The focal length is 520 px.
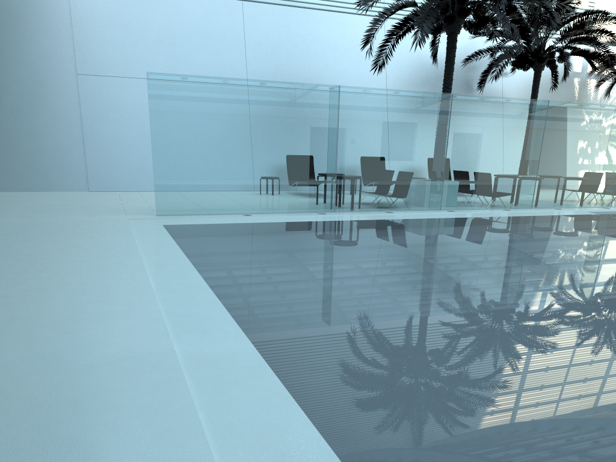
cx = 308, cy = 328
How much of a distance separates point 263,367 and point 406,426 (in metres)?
1.14

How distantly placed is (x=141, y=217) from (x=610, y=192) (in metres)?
12.6

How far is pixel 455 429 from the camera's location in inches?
112

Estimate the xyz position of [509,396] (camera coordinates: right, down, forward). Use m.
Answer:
(1.25, 0.42, 3.26)

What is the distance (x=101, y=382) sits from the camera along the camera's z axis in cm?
320

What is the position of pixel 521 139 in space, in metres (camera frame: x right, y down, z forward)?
(5.33, -4.72, 13.11)

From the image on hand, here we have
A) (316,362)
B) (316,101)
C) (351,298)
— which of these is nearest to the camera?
(316,362)

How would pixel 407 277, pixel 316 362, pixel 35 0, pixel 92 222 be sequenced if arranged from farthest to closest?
pixel 35 0
pixel 92 222
pixel 407 277
pixel 316 362

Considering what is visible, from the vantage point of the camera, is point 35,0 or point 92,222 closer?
point 92,222

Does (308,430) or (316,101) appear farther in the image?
(316,101)

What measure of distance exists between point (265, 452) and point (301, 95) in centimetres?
995

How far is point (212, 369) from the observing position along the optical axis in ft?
11.5

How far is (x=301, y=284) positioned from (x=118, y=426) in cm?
338

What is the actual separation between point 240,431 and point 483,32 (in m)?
19.7

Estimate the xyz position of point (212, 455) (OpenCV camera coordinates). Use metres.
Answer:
(-0.45, 0.60, 2.48)

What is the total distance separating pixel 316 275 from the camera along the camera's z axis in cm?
623

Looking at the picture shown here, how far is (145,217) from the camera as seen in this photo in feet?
34.1

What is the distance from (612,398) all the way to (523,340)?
104cm

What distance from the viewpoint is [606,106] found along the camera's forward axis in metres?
13.7

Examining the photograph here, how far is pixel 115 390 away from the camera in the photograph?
310 centimetres

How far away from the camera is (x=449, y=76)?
13.0 m

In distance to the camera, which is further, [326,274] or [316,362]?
[326,274]

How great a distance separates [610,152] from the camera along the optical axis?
560 inches
